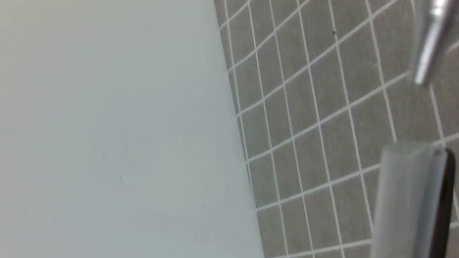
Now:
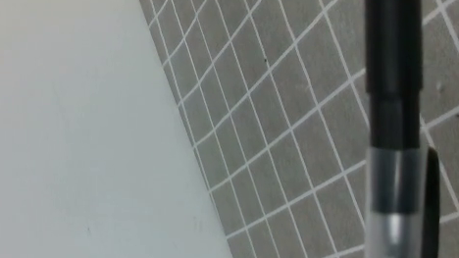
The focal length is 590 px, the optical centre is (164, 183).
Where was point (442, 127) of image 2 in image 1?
out of view
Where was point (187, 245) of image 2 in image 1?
[218, 209]
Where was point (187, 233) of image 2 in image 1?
[220, 197]
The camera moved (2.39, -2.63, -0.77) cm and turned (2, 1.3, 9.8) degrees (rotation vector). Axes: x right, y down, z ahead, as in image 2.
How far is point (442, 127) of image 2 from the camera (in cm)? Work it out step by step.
Match in image 1: out of view, so can't triangulate
Estimated depth: about 39.0 cm
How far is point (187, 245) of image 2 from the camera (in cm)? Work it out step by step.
Match in image 1: (218, 209)
Lens distortion: small
With the camera's turn undone = (218, 209) rotated by (-2, -1.3, -9.8) degrees = (210, 221)
Shift in y = 221 - 245 = -24 px
Pixels from centre = 221 - 183 = 38 px
Depth = (focal length * move down - pixels from centre * move ahead) / shift = (590 * (-2.63) - 38 * (-0.77)) / (-24) = (-1551.7 - (-29.26)) / (-24) = -1522.44 / (-24) = 63.4 cm
